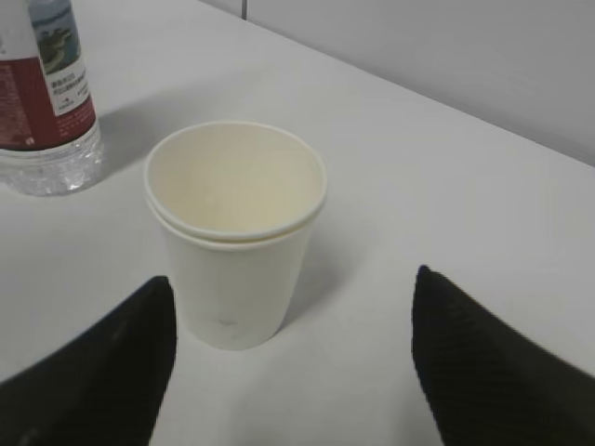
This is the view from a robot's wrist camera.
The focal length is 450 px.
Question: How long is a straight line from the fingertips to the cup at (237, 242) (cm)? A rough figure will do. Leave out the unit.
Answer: 5

